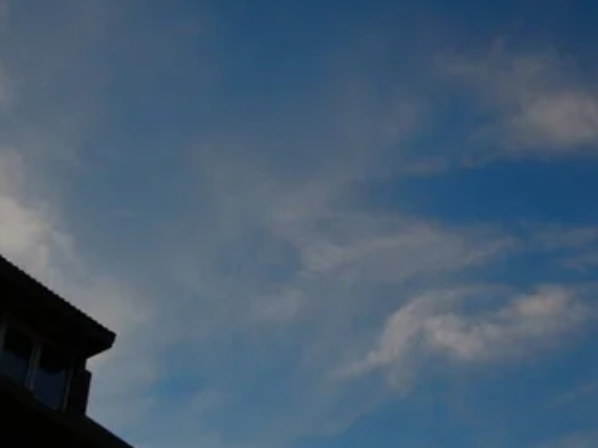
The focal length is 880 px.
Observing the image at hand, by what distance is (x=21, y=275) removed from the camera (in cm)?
1256

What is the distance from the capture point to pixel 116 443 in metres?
12.4

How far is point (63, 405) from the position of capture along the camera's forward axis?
13097mm

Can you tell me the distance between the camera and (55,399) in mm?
13027

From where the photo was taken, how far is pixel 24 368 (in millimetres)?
12751

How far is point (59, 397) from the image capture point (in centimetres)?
1312

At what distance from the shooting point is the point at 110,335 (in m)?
13.7

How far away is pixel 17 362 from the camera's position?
12.7 m
